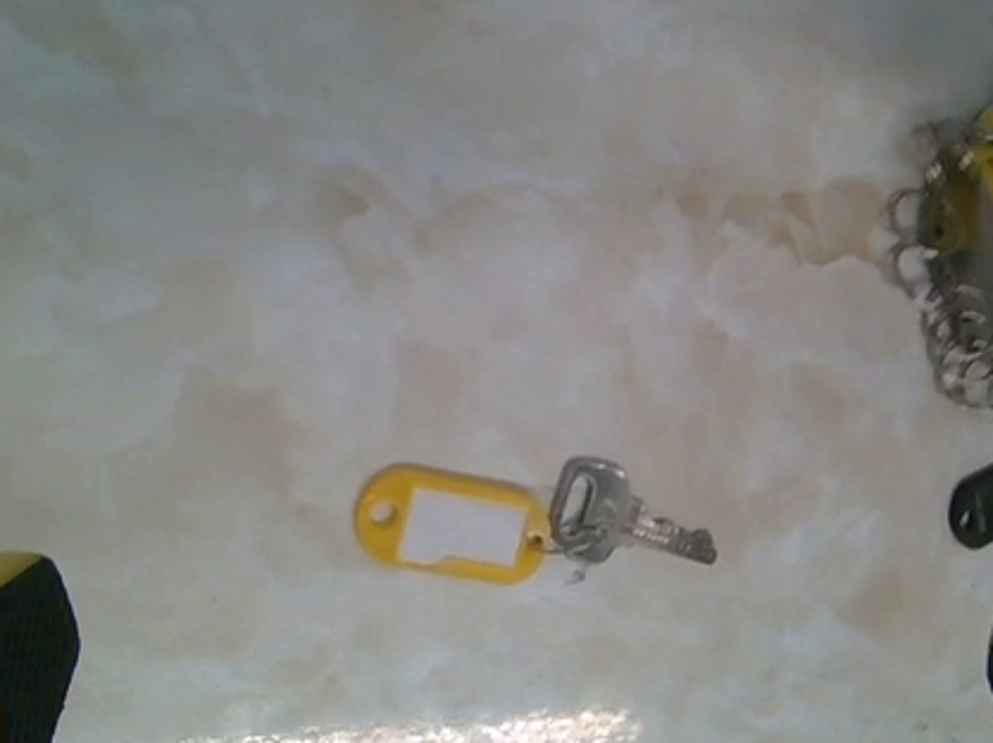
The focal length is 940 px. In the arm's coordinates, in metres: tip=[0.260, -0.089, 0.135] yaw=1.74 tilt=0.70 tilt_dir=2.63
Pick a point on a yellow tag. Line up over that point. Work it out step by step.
Yellow tag: at (425, 520)
Spot straight below the gripper: (263, 457)
Gap right in the image ≈ 0.038 m
Gap up in the image ≈ -0.017 m
Image right, in the arm's axes = (cos(yaw), sin(yaw)) = (cos(1.74), sin(1.74)) = (-0.168, 0.986)
Image up, in the arm's axes = (-sin(yaw), cos(yaw)) = (-0.986, -0.168)
Move = gap right × image right + gap up × image up = 0.038 × (-0.168, 0.986) + (-0.017) × (-0.986, -0.168) = (0.010, 0.040) m
Target = tip + move = (0.260, -0.089) + (0.010, 0.040) = (0.270, -0.049) m
Distance to move = √(0.010² + 0.040²) = 0.041 m
Lined up before moving (within 0.02 m)? 0.041 ≥ 0.02, so no
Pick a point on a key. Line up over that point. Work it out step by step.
Key: at (598, 515)
Spot straight below the gripper: (263, 457)
Gap right in the image ≈ 0.085 m
Gap up in the image ≈ -0.020 m
Image right, in the arm's axes = (cos(yaw), sin(yaw)) = (cos(1.74), sin(1.74)) = (-0.168, 0.986)
Image up, in the arm's axes = (-sin(yaw), cos(yaw)) = (-0.986, -0.168)
Move = gap right × image right + gap up × image up = 0.085 × (-0.168, 0.986) + (-0.020) × (-0.986, -0.168) = (0.005, 0.087) m
Target = tip + move = (0.260, -0.089) + (0.005, 0.087) = (0.265, -0.002) m
Distance to move = √(0.005² + 0.087²) = 0.087 m
Lined up before moving (within 0.02 m)? 0.087 ≥ 0.02, so no
